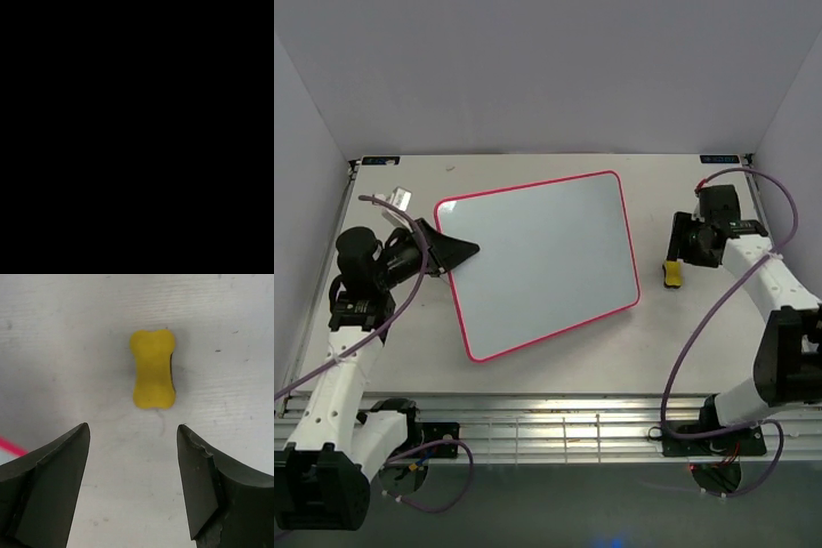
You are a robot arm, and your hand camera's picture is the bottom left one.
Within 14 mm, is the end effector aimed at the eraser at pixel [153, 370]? Nope
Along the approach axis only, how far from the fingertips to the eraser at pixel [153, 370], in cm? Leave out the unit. 8.0
